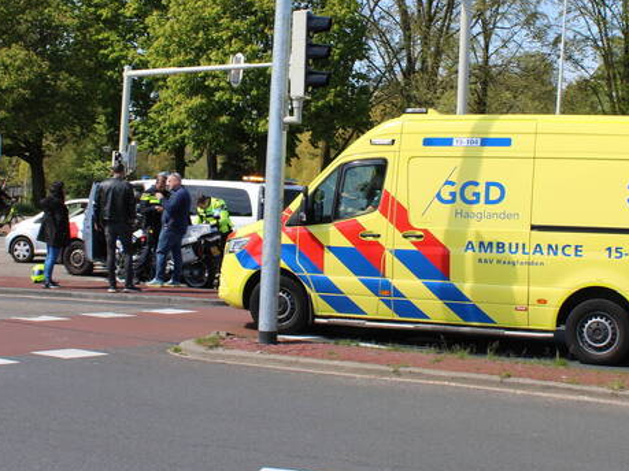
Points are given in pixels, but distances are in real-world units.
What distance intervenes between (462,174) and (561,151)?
1.04m

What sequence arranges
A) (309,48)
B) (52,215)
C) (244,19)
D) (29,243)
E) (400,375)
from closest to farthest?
(400,375)
(309,48)
(52,215)
(29,243)
(244,19)

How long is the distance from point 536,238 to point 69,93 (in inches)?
1550

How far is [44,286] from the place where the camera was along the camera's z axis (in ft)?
60.5

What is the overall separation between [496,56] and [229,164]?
38.1 feet

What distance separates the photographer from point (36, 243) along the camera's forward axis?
82.7 ft

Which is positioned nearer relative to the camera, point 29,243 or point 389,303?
point 389,303

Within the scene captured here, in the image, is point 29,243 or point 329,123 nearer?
point 29,243

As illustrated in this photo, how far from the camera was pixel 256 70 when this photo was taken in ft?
143

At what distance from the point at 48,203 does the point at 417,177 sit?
7.84 metres

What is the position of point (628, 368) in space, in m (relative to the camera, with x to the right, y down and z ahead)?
(3.02, 1.28, 11.46)

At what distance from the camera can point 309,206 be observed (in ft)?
42.1

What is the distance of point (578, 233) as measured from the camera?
11.5 metres

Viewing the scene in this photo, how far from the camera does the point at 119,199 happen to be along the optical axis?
17627mm

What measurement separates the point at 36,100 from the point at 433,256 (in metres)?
39.4

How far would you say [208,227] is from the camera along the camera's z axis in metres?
19.8

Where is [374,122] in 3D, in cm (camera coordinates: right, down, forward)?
(238, -445, 4647)

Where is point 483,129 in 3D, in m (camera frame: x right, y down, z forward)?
(1.74, -1.09, 12.13)

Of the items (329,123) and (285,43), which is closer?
(285,43)

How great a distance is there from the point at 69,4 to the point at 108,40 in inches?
120

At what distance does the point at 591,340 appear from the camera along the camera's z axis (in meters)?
11.5

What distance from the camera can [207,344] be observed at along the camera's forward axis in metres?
12.0

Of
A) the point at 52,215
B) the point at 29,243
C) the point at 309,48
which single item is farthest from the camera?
the point at 29,243
